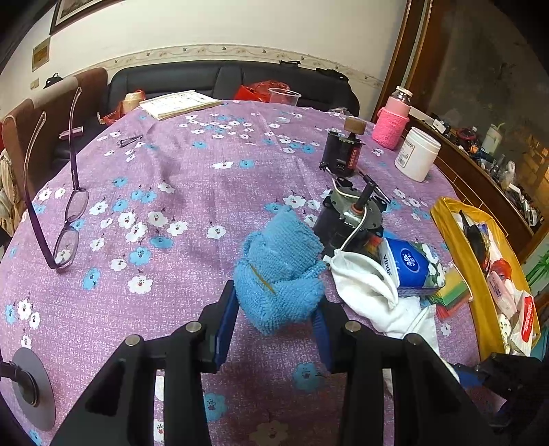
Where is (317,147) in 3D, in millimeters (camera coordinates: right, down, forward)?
(87, -164, 383)

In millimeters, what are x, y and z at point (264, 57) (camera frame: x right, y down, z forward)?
(-67, -1273, 1165)

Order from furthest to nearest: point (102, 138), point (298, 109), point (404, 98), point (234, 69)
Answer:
point (234, 69) → point (298, 109) → point (404, 98) → point (102, 138)

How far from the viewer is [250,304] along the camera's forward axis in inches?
3.78

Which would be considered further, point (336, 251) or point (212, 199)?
point (212, 199)

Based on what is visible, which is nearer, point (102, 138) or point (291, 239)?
point (291, 239)

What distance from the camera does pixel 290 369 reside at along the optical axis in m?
0.126

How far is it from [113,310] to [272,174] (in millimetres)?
242

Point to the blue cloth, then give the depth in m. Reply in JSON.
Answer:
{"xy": [280, 271], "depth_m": 0.094}

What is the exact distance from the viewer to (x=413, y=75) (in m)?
0.896

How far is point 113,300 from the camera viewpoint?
12.9cm

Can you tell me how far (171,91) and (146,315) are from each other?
1431mm

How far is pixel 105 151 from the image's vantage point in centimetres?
26.8

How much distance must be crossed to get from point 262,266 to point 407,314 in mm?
140

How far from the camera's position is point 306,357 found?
0.134m

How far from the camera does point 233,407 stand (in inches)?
3.95

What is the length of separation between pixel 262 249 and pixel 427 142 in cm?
44.6

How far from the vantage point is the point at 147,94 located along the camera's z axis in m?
0.977
